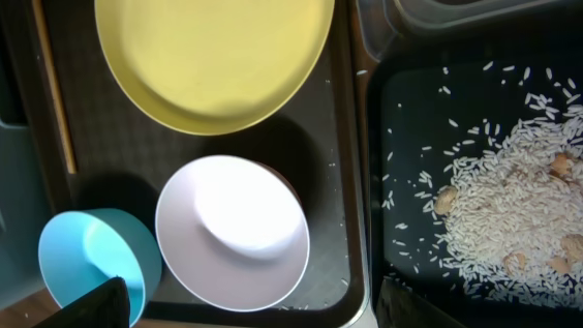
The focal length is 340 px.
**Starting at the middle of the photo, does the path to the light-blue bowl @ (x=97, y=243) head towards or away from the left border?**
towards

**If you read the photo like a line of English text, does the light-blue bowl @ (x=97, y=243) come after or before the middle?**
before

